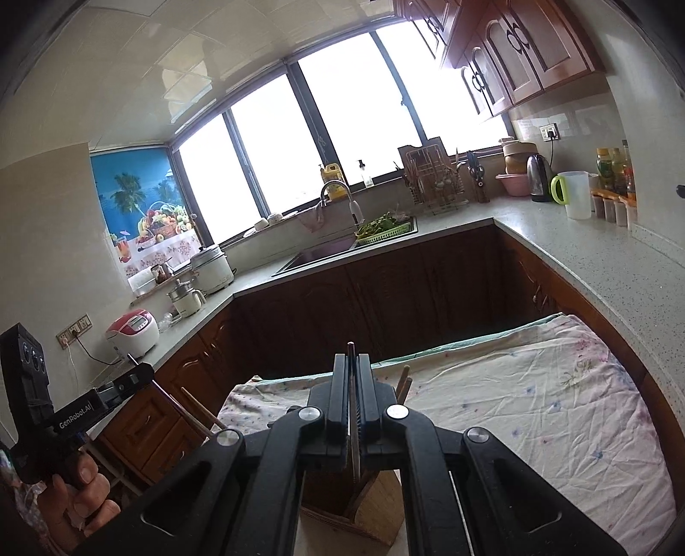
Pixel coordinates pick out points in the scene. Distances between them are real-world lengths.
The distance of point (339,133) from point (396,244) is about 1.08 m.
The distance of point (498,110) from point (295,364) is about 1.86 m.
The distance of point (439,190) from point (286,208) is about 1.19 m.
Of the two, point (498,110) and point (339,133), the farther is point (339,133).
The estimated depth of point (295,364) from the camera is 1.58 m.
The z-distance from the camera to point (268,298) is 1.41 m.
Seen from the camera, point (396,244) lies at a depth of 1.13 m.
